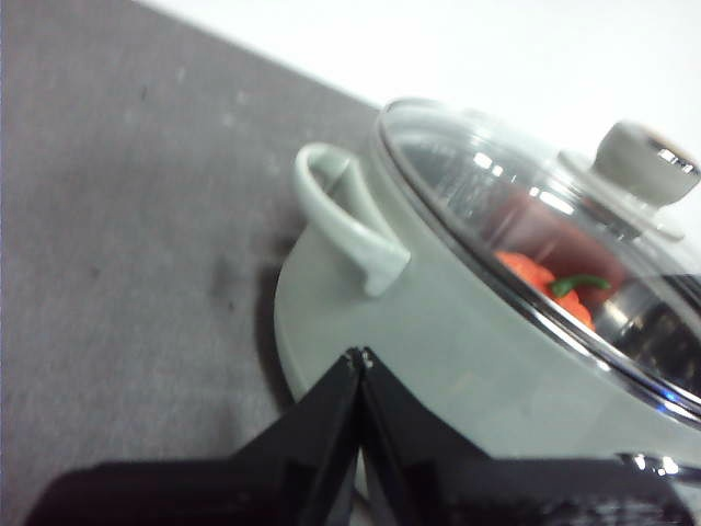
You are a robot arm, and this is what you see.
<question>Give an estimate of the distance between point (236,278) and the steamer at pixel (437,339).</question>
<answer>approx. 17.2 cm</answer>
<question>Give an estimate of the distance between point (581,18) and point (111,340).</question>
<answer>approx. 82.2 cm</answer>
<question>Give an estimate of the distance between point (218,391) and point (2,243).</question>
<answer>approx. 13.2 cm</answer>
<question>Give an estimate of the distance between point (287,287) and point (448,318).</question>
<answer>approx. 11.4 cm</answer>
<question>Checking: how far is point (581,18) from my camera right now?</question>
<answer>approx. 77.6 cm</answer>
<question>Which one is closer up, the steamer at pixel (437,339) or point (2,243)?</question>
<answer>the steamer at pixel (437,339)</answer>
